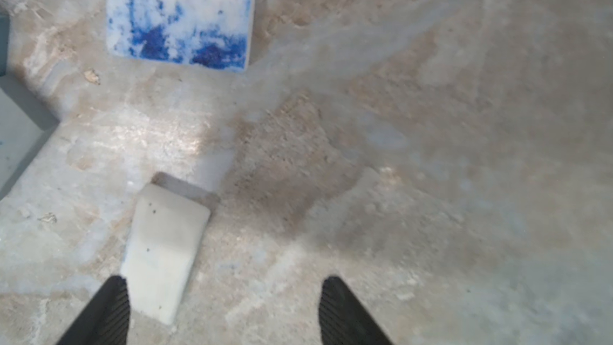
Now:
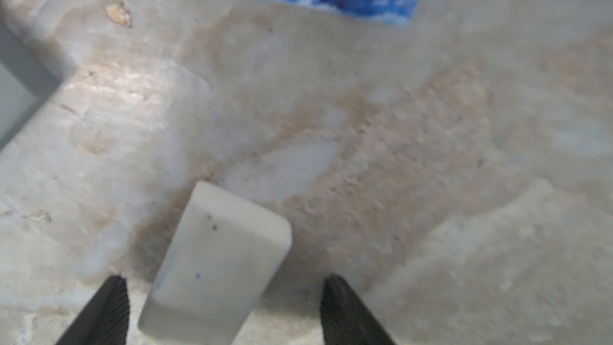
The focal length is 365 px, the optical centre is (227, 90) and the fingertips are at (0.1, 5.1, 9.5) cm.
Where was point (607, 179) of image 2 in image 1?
[410, 164]
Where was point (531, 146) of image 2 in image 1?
[354, 144]
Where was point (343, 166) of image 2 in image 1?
[239, 167]
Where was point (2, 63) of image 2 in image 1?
[23, 110]
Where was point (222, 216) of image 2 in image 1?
[159, 204]
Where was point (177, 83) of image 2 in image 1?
[129, 117]
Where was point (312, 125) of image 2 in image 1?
[215, 140]
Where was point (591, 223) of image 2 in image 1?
[411, 198]
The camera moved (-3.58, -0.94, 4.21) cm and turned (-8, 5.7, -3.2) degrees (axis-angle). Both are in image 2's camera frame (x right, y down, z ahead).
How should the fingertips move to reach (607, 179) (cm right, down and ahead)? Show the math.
Same point in image 1: (410, 164)
Lens distortion: small
Corrected for the turn = (410, 164) rotated by (8, -5.7, 3.2) degrees = (361, 119)
Shift in x = 361 - 607 = -246 px
Pixels from centre = 361 - 227 = 134 px
Depth = (focal length × move right - pixels from centre × move ahead) / shift = (365 × (-3.58) - 134 × 4.21) / (-246) = (-1306.7 - 564.14) / (-246) = -1870.84 / (-246) = 7.6 cm
Right of the camera ≈ 8.0 cm
Down from the camera ≈ 1.7 cm
Offset = (right, down, depth) - fingertips = (8.0, 1.7, 7.6) - (0.1, 5.1, 9.5) = (7.9, -3.4, -1.9) cm
Between the fingers? no
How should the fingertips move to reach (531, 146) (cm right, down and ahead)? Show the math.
Same point in image 1: (354, 144)
Lens distortion: small
Corrected for the turn = (354, 144) rotated by (8, -5.7, 3.2) degrees = (312, 98)
Shift in x = 312 - 531 = -219 px
Pixels from centre = 312 - 227 = 85 px
Depth = (focal length × move right - pixels from centre × move ahead) / shift = (365 × (-3.58) - 85 × 4.21) / (-219) = (-1306.7 - 357.85) / (-219) = -1664.55 / (-219) = 7.6 cm
Right of the camera = (x - centre x) × depth / focal length = (531 - 227) × 7.6 / 365 = 6.3 cm
Down from the camera = (y - centre y) × depth / focal length = (146 - 90) × 7.6 / 365 = 1.2 cm
Offset = (right, down, depth) - fingertips = (6.3, 1.2, 7.6) - (0.1, 5.1, 9.5) = (6.2, -3.9, -1.9) cm
Between the fingers? no
